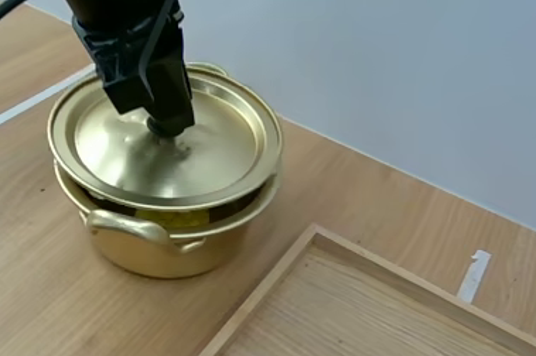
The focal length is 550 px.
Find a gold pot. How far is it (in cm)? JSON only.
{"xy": [169, 205], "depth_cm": 35.0}
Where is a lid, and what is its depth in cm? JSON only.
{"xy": [225, 156], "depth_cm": 39.5}
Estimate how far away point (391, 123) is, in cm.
51.8
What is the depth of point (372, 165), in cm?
54.4
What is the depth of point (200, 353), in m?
0.351
